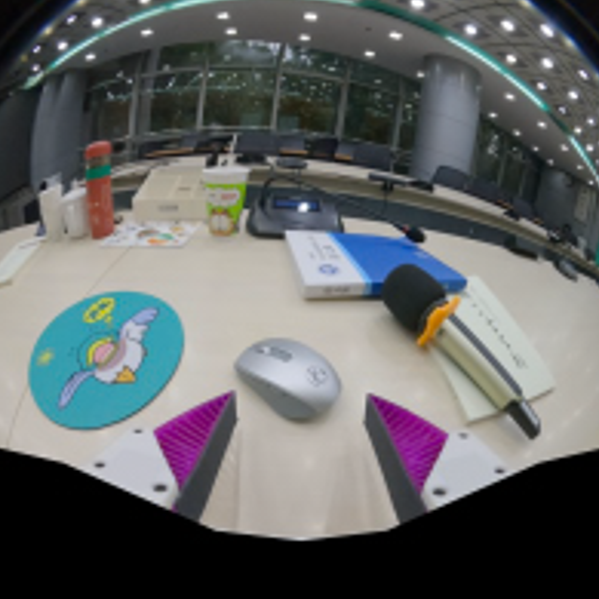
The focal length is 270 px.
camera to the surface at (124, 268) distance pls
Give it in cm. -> 37.9cm.
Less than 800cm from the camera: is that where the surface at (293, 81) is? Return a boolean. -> True
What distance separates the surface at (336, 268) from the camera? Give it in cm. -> 38.9cm.
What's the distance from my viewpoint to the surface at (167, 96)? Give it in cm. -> 338.0cm.
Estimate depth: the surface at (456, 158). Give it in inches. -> 115.1in.
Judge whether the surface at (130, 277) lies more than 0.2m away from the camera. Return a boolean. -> True
